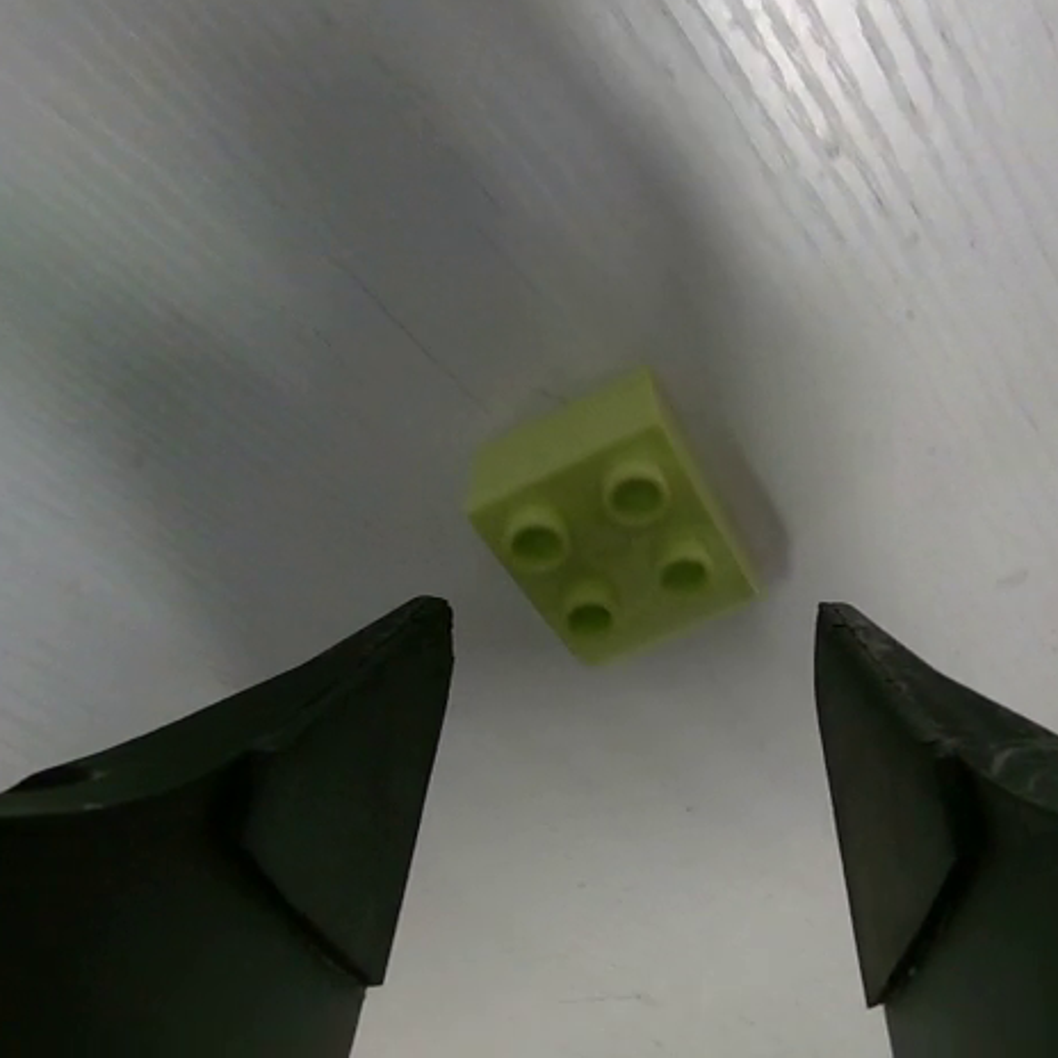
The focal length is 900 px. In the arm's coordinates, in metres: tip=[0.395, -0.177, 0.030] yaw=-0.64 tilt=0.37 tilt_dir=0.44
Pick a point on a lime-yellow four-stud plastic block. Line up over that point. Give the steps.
Lime-yellow four-stud plastic block: pixel (614, 516)
Where the gripper would land: (628, 620)
Gap right in the image ≈ -0.002 m
Gap up in the image ≈ 0.026 m
Image right, in the arm's axes = (cos(yaw), sin(yaw)) = (cos(-0.64), sin(-0.64)) = (0.802, -0.597)
Image up, in the arm's axes = (-sin(yaw), cos(yaw)) = (0.597, 0.802)
Move = gap right × image right + gap up × image up = -0.002 × (0.802, -0.597) + 0.026 × (0.597, 0.802) = (0.014, 0.022) m
Target = tip + move = (0.395, -0.177) + (0.014, 0.022) = (0.409, -0.155) m
Distance to move = √(0.014² + 0.022²) = 0.026 m
Lined up before moving (within 0.02 m)? 0.026 ≥ 0.02, so no
